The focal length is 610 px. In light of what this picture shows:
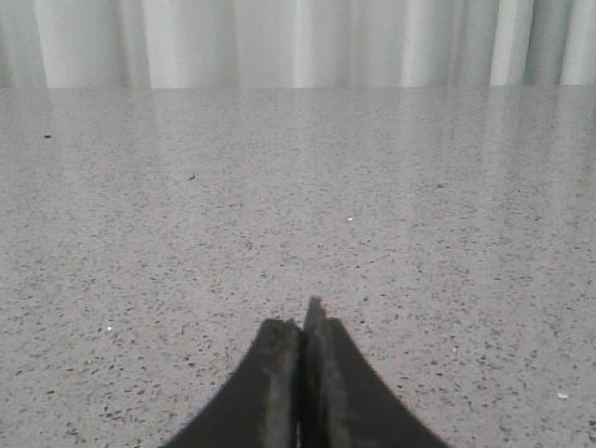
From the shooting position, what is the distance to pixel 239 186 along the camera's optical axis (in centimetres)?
43.5

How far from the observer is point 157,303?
292mm

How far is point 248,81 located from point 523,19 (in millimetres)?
332

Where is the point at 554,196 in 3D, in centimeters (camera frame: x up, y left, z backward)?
(1.9, -17.1, -40.7)

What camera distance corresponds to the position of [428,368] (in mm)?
244

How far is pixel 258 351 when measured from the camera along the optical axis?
0.103 metres

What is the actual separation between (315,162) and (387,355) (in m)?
0.253

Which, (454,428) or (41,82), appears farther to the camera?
(41,82)

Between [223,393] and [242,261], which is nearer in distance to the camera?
[223,393]

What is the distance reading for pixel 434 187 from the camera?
426 mm

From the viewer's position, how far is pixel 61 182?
44.9 centimetres

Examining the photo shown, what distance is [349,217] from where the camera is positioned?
15.01 inches

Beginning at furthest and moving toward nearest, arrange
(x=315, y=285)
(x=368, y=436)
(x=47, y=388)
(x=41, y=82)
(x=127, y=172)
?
(x=41, y=82)
(x=127, y=172)
(x=315, y=285)
(x=47, y=388)
(x=368, y=436)

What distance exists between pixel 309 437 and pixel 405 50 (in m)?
0.684

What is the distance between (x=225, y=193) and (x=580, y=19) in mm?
522

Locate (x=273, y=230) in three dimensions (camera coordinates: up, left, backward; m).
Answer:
(-0.004, 0.015, -0.366)

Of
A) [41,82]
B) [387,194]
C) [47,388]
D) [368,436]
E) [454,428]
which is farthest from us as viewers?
[41,82]

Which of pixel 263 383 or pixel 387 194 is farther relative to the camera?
pixel 387 194

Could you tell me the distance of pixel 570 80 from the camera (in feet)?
2.424

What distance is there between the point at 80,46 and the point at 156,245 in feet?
1.559

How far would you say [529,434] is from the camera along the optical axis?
0.691 ft

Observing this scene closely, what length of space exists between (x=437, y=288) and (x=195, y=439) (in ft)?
0.789

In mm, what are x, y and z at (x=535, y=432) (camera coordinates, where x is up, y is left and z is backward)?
(-72, -82, -212)
